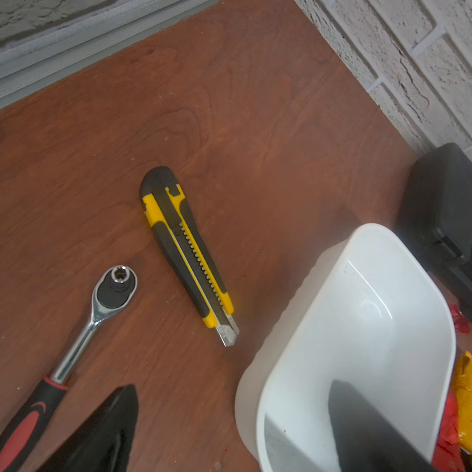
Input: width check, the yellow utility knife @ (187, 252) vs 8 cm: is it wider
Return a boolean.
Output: false
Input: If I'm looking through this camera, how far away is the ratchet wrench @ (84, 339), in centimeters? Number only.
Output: 19.2
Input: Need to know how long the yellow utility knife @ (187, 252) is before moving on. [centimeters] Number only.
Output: 16.3
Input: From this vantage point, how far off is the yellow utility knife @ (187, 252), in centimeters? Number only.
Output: 23.7
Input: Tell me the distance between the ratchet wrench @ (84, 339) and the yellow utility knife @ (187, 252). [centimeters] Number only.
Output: 9.8
